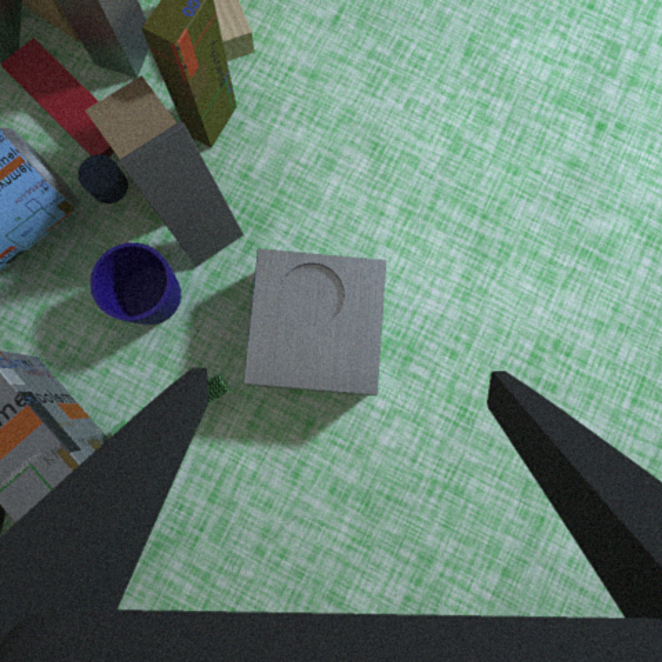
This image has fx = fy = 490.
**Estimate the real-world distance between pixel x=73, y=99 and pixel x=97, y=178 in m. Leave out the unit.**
0.074

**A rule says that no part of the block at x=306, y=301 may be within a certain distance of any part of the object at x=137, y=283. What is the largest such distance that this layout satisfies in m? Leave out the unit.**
0.054

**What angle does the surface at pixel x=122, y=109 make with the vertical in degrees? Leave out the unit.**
90

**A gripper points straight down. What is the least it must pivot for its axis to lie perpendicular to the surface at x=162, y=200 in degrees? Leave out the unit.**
67

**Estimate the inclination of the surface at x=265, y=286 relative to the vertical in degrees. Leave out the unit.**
90

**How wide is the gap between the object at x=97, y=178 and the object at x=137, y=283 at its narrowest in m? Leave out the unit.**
0.053

